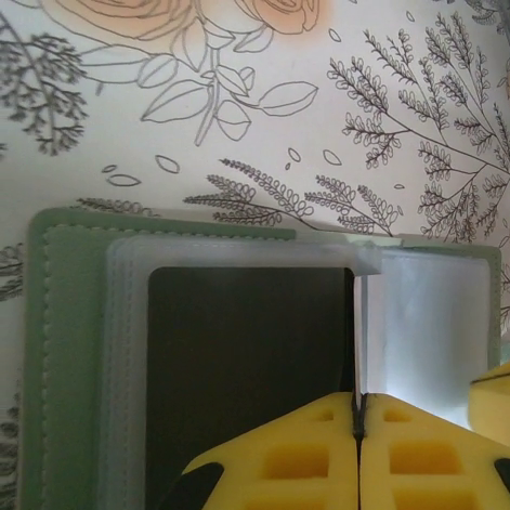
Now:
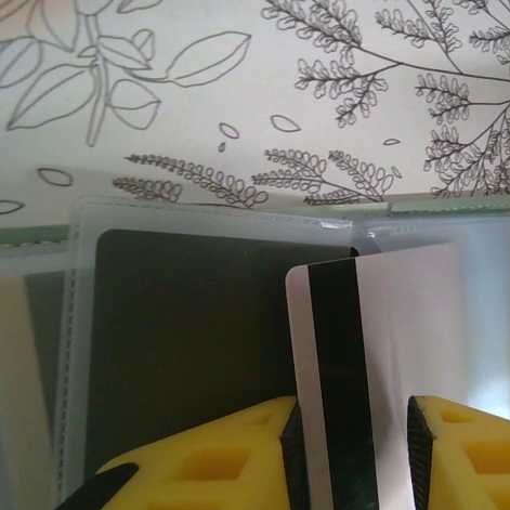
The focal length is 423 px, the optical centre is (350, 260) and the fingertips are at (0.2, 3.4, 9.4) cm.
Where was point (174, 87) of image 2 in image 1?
[262, 113]
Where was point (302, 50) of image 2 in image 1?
[350, 106]
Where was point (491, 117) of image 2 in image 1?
[463, 182]
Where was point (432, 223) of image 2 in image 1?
[429, 260]
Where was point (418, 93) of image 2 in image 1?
[419, 154]
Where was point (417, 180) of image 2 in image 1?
[412, 219]
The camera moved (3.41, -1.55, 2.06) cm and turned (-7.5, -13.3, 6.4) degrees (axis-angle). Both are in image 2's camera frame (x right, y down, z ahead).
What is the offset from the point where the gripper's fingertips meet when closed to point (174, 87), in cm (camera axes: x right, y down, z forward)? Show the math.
In image 1: (262, 113)
Lens distortion: small
With the camera's turn undone = (262, 113) rotated by (7.5, 13.3, -6.4) degrees = (340, 58)
Disparity in x = 340 − 174 = 166 px
Pixels from centre = 340 − 350 = -10 px
Depth = (focal length × move right − pixels from centre × move ahead) ÷ disparity = (423 × 3.41 − (-10) × 2.06) ÷ 166 = (1442.43 − (-20.6)) ÷ 166 = 1463.03 ÷ 166 = 8.8 cm
Right of the camera = (x − centre x) × depth ÷ focal length = (174 − 350) × 8.8 ÷ 423 = -3.7 cm
Down from the camera = (y − centre y) × depth ÷ focal length = (87 − 260) × 8.8 ÷ 423 = -3.6 cm
Offset = (right, down, depth) − fingertips = (-3.7, -3.6, 8.8) − (0.2, 3.4, 9.4) = (-3.9, -7.0, -0.6) cm
Between the fingers? no
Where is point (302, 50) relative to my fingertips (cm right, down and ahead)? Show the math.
In image 1: (350, 106)
Lens distortion: small
With the camera's turn undone = (350, 106) rotated by (7.5, 13.3, -6.4) degrees = (431, 30)
Disparity in x = 431 − 302 = 129 px
Pixels from centre = 431 − 350 = 81 px
Depth = (focal length × move right − pixels from centre × move ahead) ÷ disparity = (423 × 3.41 − 81 × 2.06) ÷ 129 = (1442.43 − 166.86) ÷ 129 = 1275.57 ÷ 129 = 9.9 cm
Right of the camera = (x − centre x) × depth ÷ focal length = (302 − 350) × 9.9 ÷ 423 = -1.1 cm
Down from the camera = (y − centre y) × depth ÷ focal length = (50 − 260) × 9.9 ÷ 423 = -4.9 cm
Offset = (right, down, depth) − fingertips = (-1.1, -4.9, 9.9) − (0.2, 3.4, 9.4) = (-1.3, -8.3, 0.5) cm
Between the fingers? no
